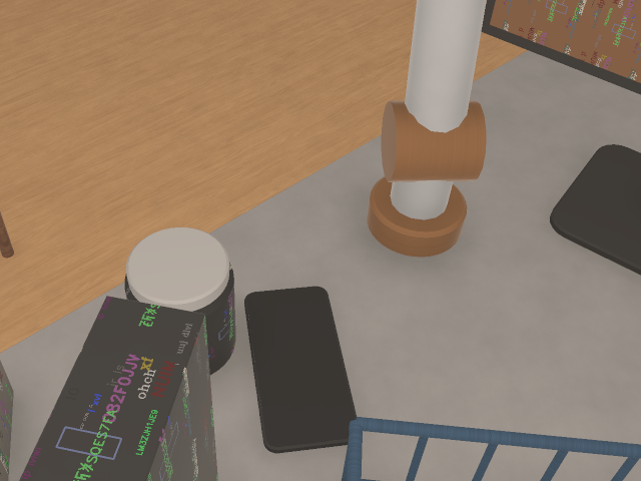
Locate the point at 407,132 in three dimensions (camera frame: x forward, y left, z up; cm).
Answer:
(66.8, -7.4, 9.3)

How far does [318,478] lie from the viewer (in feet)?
1.942

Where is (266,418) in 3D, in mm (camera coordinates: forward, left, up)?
(615, 43, -142)

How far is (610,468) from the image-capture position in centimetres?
61.5

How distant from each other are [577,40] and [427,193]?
0.678ft

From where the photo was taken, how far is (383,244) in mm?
757

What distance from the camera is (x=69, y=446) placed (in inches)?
14.70

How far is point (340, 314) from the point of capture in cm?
70.1

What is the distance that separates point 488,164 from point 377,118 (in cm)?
136.5

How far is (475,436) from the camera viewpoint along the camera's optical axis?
51.5 centimetres

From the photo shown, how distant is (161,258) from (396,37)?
2042 millimetres

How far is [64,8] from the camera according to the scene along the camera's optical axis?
8.199 feet

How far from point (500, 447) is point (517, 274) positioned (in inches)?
7.47

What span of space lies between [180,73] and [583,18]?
67.87 inches

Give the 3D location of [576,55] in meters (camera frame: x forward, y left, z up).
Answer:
(0.750, -0.245, 0.177)

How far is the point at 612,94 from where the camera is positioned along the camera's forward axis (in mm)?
960

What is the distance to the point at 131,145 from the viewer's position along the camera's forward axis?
205.4 cm

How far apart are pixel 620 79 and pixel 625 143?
0.175 meters
